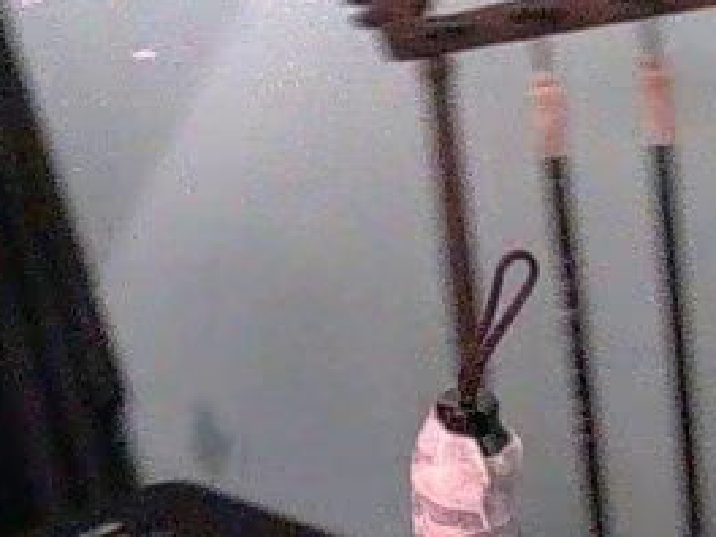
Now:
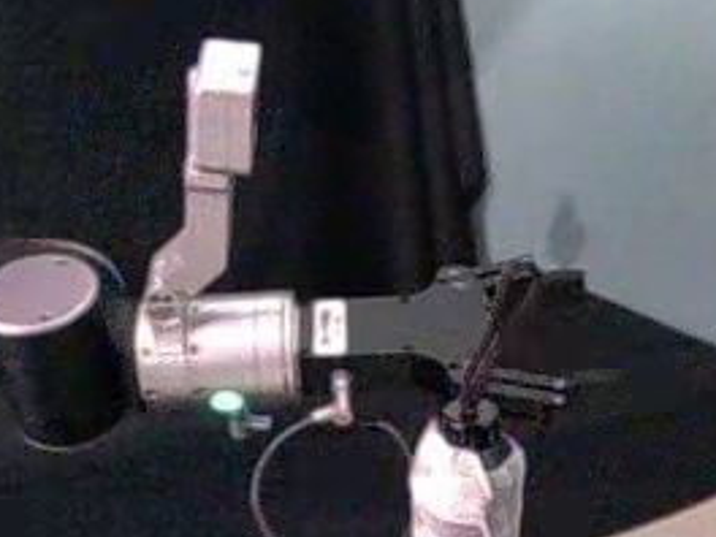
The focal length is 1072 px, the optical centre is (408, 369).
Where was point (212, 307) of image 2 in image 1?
out of view
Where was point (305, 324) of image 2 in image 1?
out of view
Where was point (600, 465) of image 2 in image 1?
out of view
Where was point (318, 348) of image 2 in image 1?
out of view
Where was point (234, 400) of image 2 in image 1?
out of view
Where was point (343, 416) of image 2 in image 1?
out of view
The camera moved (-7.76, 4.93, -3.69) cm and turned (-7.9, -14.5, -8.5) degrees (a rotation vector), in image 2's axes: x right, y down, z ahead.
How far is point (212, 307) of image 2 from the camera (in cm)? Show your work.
Match in image 1: out of view, so can't triangulate
Depth ≈ 51.4 cm
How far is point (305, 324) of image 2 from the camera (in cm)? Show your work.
Match in image 1: out of view, so can't triangulate
Depth ≈ 52.5 cm
